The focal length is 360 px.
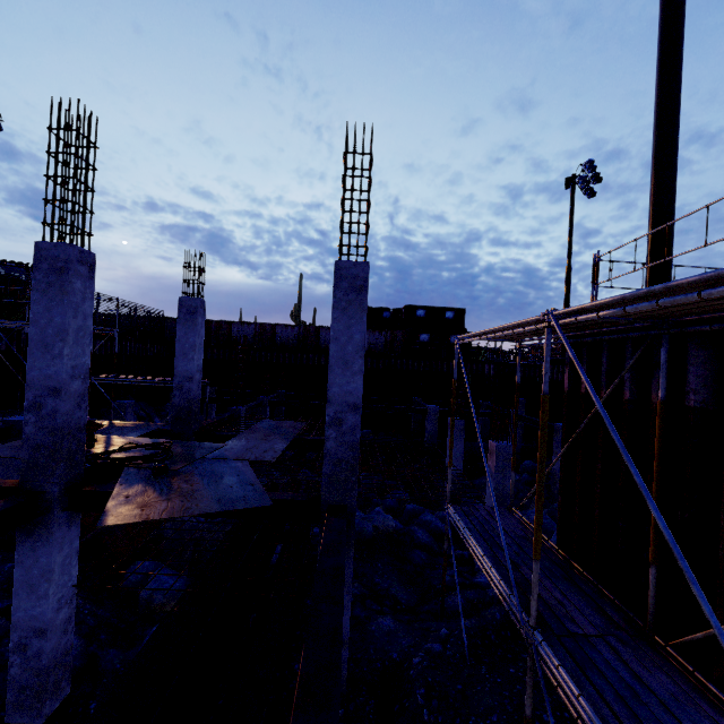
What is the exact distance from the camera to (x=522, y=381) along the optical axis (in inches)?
1387

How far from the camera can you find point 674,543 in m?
2.59

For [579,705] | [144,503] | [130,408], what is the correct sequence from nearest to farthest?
[579,705] < [144,503] < [130,408]

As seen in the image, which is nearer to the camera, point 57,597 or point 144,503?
point 144,503

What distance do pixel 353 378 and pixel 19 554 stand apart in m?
6.26

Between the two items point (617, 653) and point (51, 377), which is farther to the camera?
point (51, 377)

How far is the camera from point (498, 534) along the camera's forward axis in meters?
7.12

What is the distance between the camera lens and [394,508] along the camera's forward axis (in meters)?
16.6

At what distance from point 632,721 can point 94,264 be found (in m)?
9.60

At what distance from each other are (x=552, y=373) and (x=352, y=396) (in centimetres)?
1958

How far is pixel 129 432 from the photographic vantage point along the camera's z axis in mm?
10570

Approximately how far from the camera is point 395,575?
1072cm

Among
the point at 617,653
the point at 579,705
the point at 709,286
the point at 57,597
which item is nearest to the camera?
the point at 709,286

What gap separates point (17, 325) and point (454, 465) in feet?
60.6

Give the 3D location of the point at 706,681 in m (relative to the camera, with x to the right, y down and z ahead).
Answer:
(3.63, 3.37, 3.82)

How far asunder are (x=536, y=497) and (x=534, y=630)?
1.60 m

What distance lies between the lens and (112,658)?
26.0ft

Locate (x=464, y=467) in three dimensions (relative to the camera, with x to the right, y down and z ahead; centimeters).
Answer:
(720, 744, 2545)

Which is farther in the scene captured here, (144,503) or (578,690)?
(144,503)

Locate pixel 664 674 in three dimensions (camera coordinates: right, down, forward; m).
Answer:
(3.31, 3.43, 3.96)

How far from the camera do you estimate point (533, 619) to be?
4.48 metres

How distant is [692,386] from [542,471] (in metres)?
2.00

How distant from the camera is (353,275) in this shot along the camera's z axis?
6172mm
